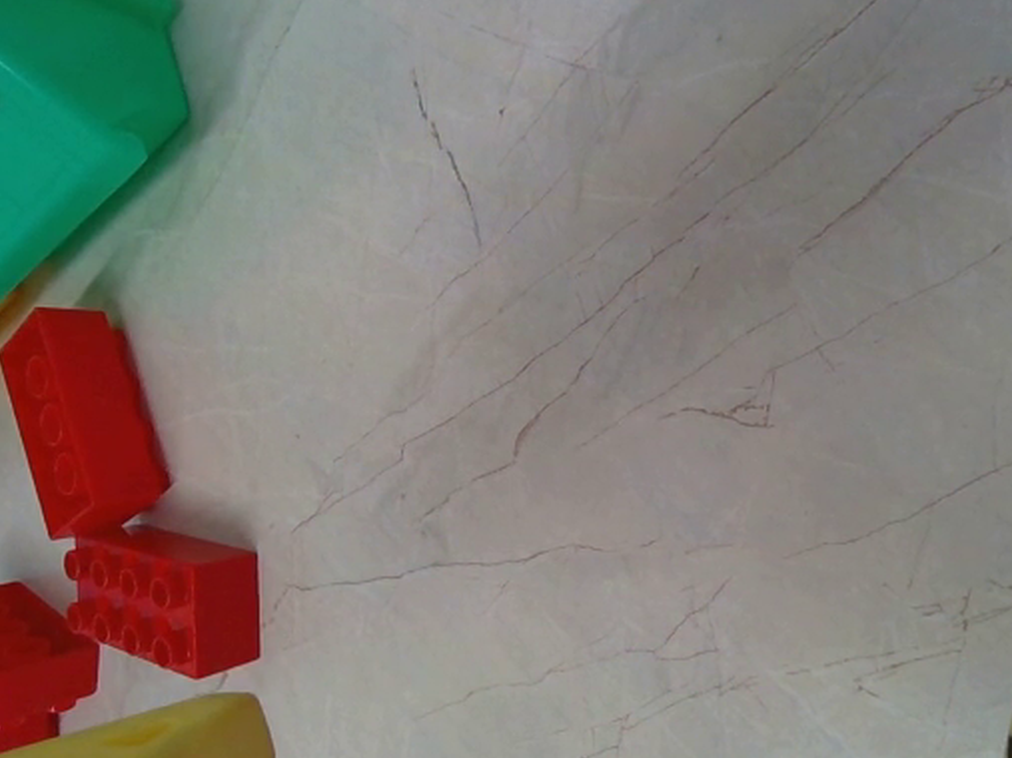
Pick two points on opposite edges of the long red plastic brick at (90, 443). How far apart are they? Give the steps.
True size ≈ 6.7 cm
Opposite edges: (51, 309), (114, 525)
Size in pixels = sqrt((114 - 51)^2 + (525 - 309)^2) = 225 px
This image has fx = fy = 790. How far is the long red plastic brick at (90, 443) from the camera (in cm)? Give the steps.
Distance = focal length * true size / size in pixels = 790 * 6.7 / 225 = 23.5 cm
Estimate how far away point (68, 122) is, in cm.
18.5
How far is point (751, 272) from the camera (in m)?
0.139
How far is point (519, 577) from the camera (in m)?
0.172
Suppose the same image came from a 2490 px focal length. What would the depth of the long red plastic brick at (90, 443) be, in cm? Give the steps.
Distance = focal length * true size / size in pixels = 2490 * 6.7 / 225 = 74.1 cm
